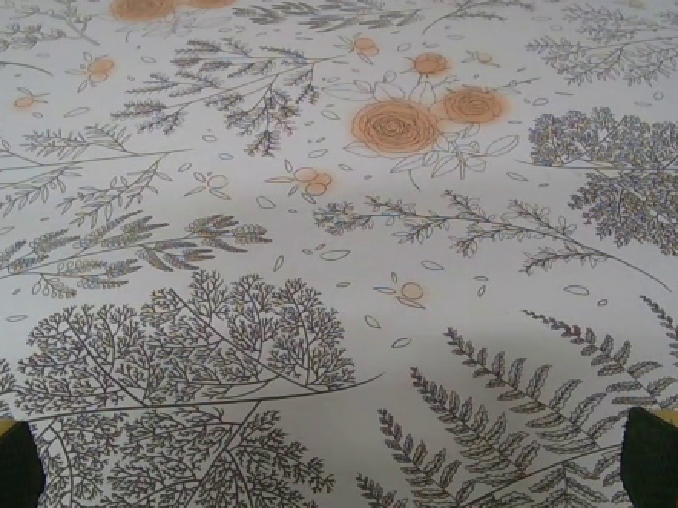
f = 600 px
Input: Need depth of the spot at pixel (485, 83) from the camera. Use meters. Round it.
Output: 0.30m
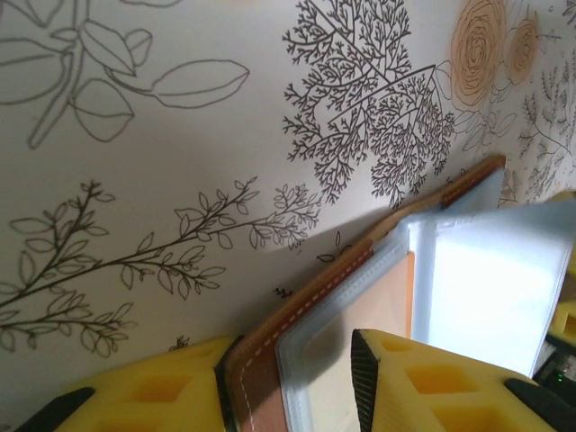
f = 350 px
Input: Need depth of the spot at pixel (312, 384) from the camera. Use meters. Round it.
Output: 0.10m
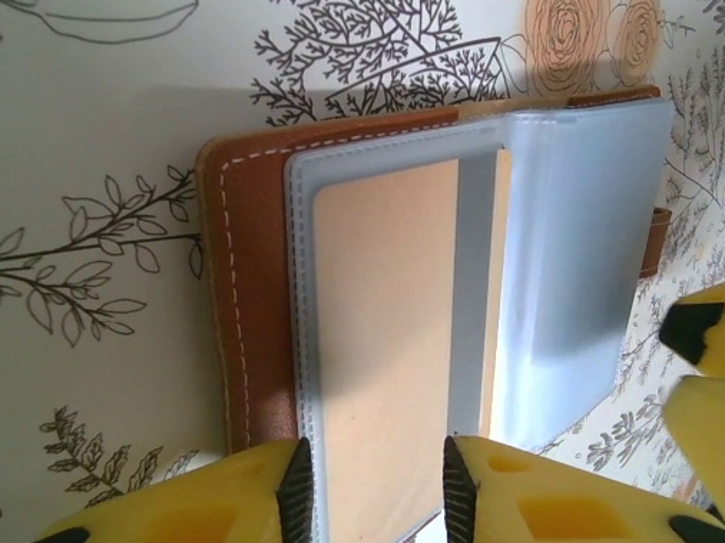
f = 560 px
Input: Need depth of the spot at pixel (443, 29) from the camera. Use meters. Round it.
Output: 0.11m
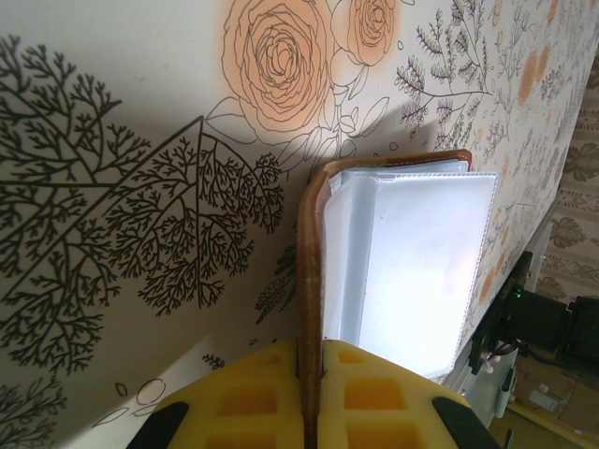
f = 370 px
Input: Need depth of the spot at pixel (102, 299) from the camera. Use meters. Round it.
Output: 0.07m
